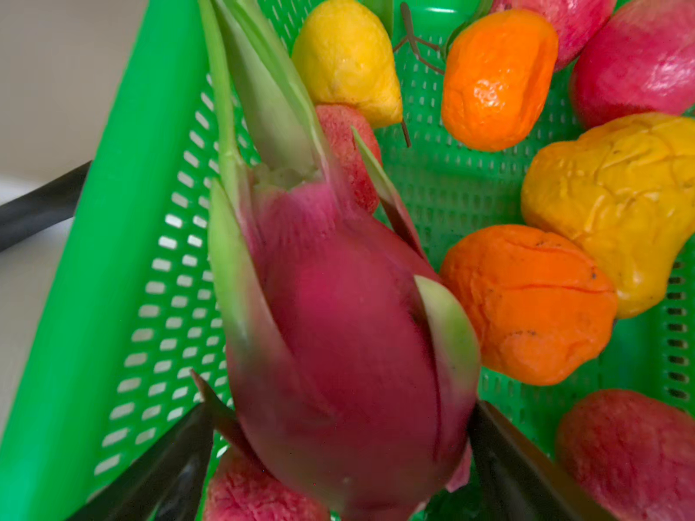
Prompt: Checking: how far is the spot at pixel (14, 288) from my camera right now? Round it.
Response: 18 cm

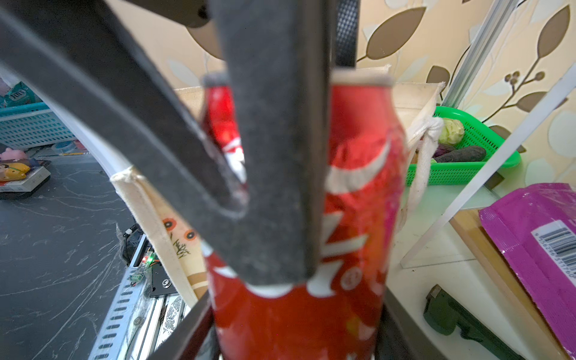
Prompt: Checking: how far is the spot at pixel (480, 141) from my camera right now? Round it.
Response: 55 cm

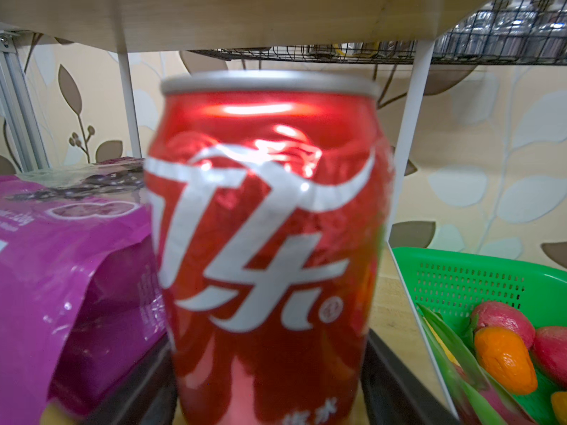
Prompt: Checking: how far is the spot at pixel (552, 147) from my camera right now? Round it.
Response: 34 cm

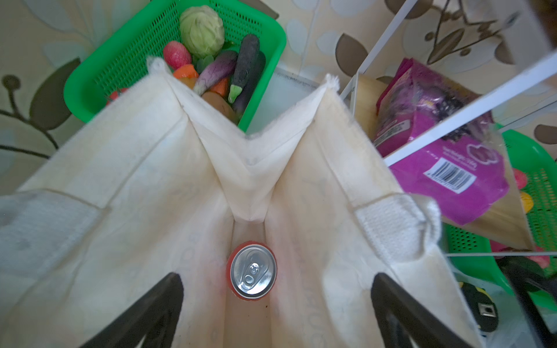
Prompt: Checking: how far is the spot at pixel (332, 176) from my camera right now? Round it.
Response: 14 cm

